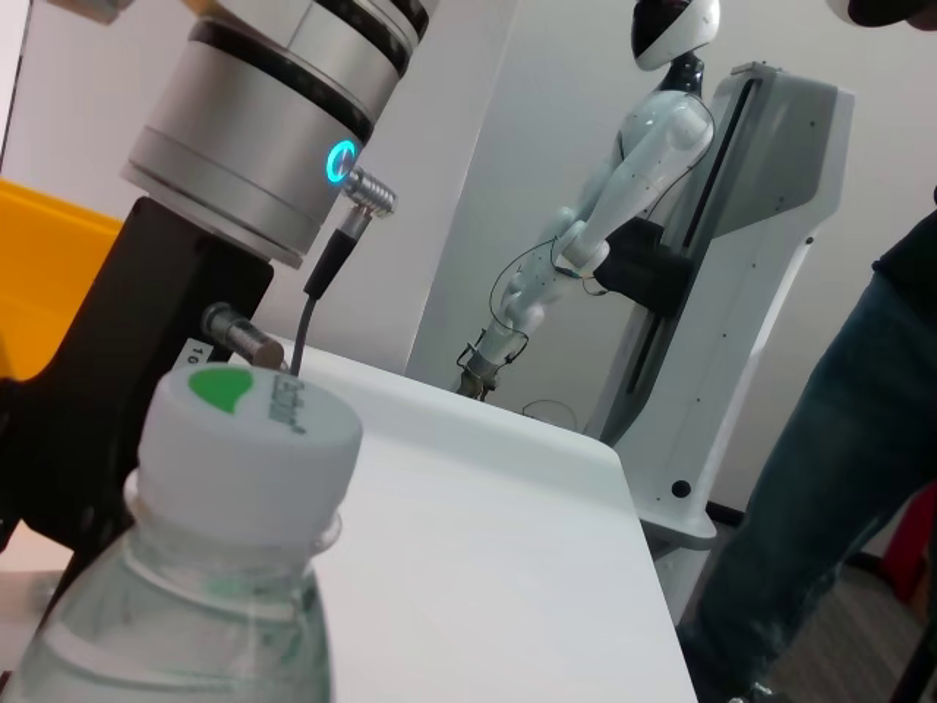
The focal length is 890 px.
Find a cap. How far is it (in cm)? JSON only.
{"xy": [249, 450], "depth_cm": 12.6}
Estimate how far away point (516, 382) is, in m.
2.609
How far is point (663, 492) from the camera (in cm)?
213.6
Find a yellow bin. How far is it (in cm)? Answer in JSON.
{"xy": [56, 242], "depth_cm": 49.2}
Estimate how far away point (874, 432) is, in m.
1.242
